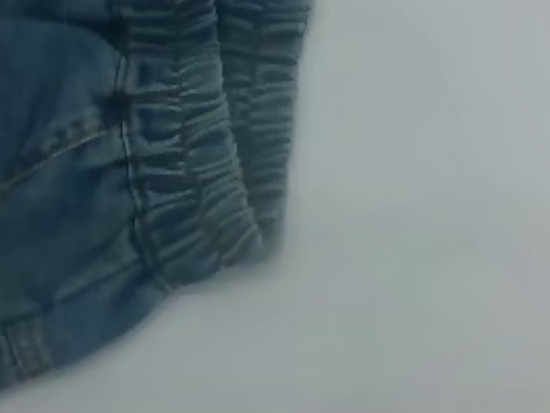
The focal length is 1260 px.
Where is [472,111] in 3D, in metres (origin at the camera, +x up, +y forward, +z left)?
(0.037, 0.498, -0.076)

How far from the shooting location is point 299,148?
1.616 feet

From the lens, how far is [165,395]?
17.55 inches

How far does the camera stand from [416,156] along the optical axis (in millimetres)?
490

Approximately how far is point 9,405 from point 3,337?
0.025m

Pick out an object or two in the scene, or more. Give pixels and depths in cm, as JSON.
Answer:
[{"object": "waistband", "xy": [200, 67], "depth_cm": 49.4}]

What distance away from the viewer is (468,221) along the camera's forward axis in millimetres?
476

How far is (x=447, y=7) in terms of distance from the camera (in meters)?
0.523

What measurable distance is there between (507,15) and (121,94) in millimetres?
159

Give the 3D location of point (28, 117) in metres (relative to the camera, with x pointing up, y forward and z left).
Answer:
(0.035, 0.488, 0.097)

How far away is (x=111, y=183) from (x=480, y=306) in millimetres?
141

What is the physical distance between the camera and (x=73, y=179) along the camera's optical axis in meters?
0.472

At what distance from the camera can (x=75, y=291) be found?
44.8cm

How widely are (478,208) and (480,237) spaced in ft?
0.039

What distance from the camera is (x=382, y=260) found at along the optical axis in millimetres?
469
